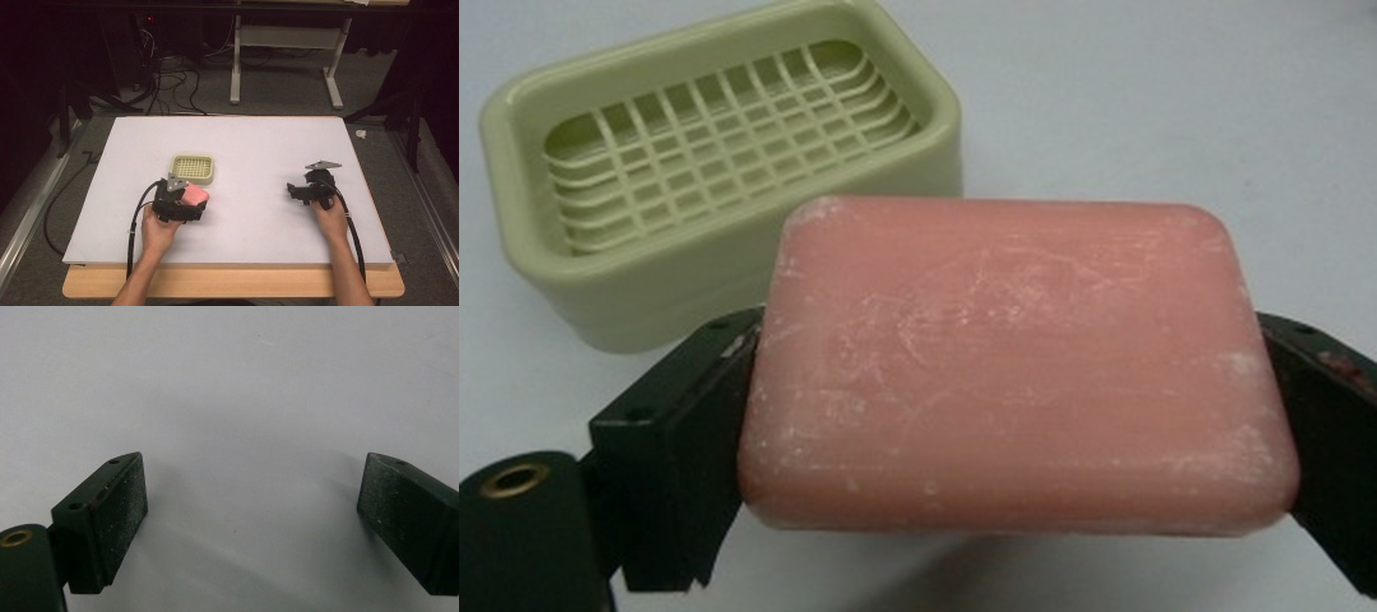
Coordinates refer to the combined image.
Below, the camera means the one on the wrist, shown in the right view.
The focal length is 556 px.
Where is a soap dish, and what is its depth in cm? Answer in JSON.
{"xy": [712, 154], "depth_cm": 17.2}
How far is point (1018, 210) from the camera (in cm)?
8.7
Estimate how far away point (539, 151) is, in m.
0.157
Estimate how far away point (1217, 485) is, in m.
0.067
